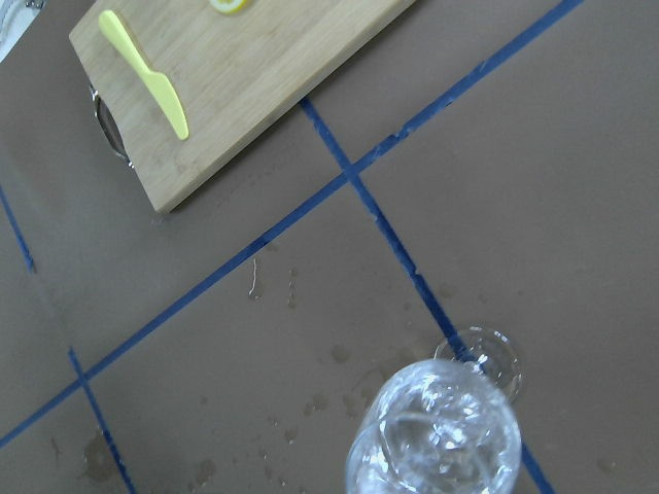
| nearest pick (pixel [7, 383], pixel [437, 336]) | pixel [437, 336] |
| camera range to pixel [365, 60] (cm) | 41 |
| deeper of pixel [88, 209] and pixel [489, 164] | pixel [88, 209] |
| pixel [348, 355] camera depth (cm) | 42 |
| depth of pixel [33, 454] (cm) | 59 |
| line length pixel [365, 60] to pixel [489, 164] (cm) | 14 |
